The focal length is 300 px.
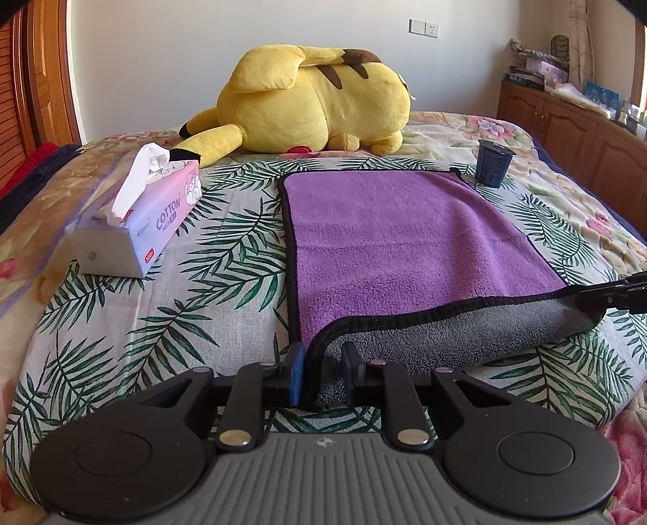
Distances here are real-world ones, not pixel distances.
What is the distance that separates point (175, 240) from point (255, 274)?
0.349ft

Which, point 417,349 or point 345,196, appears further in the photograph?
point 345,196

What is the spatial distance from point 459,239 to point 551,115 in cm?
147.2

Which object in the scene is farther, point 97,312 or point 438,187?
point 438,187

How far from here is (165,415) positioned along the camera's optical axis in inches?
2.48

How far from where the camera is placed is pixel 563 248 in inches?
11.67

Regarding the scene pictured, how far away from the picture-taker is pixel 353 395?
95mm

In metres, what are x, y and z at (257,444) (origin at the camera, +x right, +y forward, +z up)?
(-0.015, 0.058, -0.036)

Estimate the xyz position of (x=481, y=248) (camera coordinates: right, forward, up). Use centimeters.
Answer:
(14.5, 25.6, 2.9)

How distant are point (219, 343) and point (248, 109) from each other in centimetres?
42.0

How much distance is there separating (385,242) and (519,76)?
1769 mm

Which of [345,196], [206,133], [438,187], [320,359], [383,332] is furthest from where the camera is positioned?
[206,133]

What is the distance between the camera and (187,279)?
0.743 feet

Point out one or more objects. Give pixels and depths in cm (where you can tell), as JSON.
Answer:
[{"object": "wooden cabinet", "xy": [565, 121]}, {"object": "tissue pack", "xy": [138, 218], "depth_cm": 20.4}, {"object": "yellow plush toy", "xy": [316, 101], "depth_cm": 46.7}, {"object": "purple towel", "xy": [396, 238], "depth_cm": 27.1}]

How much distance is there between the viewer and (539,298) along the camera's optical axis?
21.0 cm

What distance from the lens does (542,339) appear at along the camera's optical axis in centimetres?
17.9

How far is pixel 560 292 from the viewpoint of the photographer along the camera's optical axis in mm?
211

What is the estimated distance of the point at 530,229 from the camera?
1.050ft
